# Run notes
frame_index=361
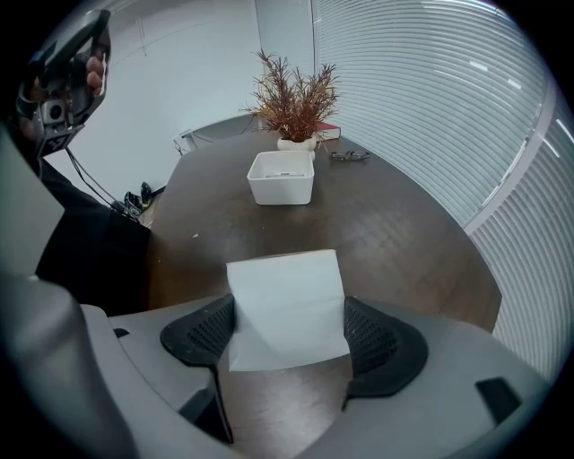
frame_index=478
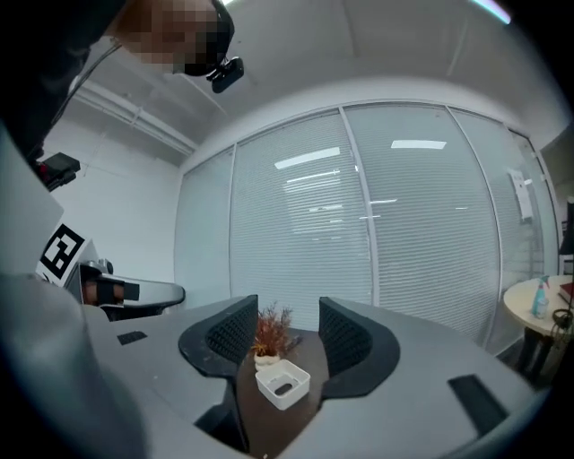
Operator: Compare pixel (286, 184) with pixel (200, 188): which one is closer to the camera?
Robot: pixel (286, 184)
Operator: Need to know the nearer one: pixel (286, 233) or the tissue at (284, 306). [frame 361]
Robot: tissue at (284, 306)
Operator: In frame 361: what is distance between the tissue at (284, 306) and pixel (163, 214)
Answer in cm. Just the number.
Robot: 42.0
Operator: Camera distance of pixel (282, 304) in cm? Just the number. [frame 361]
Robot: 8.3
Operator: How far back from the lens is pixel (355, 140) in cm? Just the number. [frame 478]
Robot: 79.0
